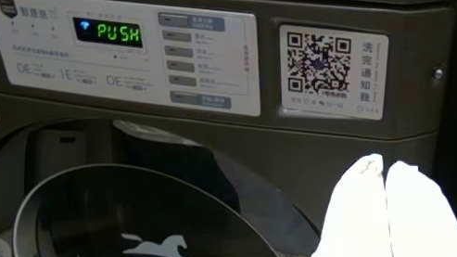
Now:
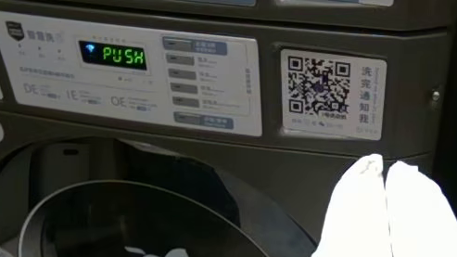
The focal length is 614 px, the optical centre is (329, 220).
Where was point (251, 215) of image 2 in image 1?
[251, 201]
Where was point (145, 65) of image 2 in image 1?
[140, 42]
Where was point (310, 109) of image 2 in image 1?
[309, 88]
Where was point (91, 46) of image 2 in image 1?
[85, 23]
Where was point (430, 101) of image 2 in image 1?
[433, 79]
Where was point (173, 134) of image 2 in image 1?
[170, 115]
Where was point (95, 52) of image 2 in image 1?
[89, 29]
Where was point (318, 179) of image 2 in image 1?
[318, 161]
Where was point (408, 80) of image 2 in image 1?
[410, 56]
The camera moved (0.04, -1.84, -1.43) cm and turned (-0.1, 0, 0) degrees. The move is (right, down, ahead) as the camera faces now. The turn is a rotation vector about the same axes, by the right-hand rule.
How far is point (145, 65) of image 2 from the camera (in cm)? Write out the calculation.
Same point in image 1: (140, 42)
Lens distortion: small
Corrected for the turn = (140, 42) rotated by (0.1, 0, 0) degrees = (140, 41)
Disparity in y = 41 − 65 = -24 px
Pixels from centre = 41 − 220 = -179 px
Depth = (focal length × move down − pixels from centre × move ahead) ÷ disparity = (614 × (-1.84) − (-179) × (-1.43)) ÷ (-24) = (-1129.76 − 255.97) ÷ (-24) = -1385.73 ÷ (-24) = 57.7 cm
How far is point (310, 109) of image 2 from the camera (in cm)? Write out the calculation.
Same point in image 1: (309, 88)
Lens distortion: small
Corrected for the turn = (309, 88) rotated by (0.1, 0, 0) degrees = (309, 87)
Disparity in y = 87 − 109 = -22 px
Pixels from centre = 87 − 220 = -133 px
Depth = (focal length × move down − pixels from centre × move ahead) ÷ disparity = (614 × (-1.84) − (-133) × (-1.43)) ÷ (-22) = (-1129.76 − 190.19) ÷ (-22) = -1319.95 ÷ (-22) = 60.0 cm
